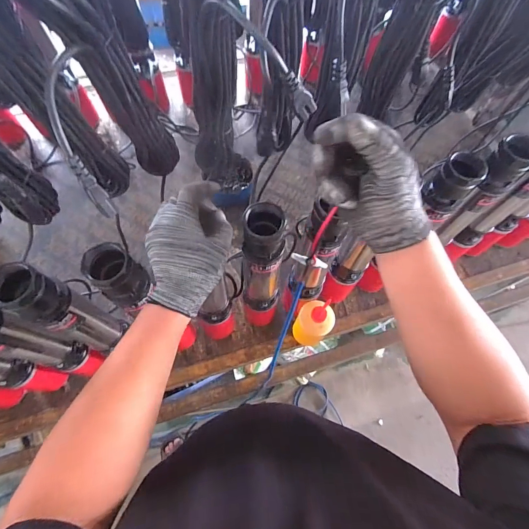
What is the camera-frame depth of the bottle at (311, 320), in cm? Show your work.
Edges: (314, 300), (313, 345)
Physical size across the line of sight ~ 10.0 cm
Apparent size = sqrt((314 - 313)**2 + (345 - 300)**2) = 45 px
Focal length ~ 330 px
Depth = focal length * physical size / apparent size = 330 * 10.0 / 45 = 73.3 cm
